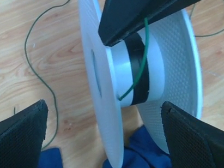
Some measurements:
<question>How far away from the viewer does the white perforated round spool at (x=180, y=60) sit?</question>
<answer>That's 19.5 centimetres.</answer>
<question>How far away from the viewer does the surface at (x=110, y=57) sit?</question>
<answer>That's 15.9 centimetres.</answer>
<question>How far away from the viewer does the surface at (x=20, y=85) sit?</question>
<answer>That's 34.2 centimetres.</answer>
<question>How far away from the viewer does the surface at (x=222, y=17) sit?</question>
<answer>That's 41.9 centimetres.</answer>
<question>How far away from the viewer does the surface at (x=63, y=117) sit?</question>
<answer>That's 33.8 centimetres.</answer>
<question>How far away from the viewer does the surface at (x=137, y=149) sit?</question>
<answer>That's 29.8 centimetres.</answer>
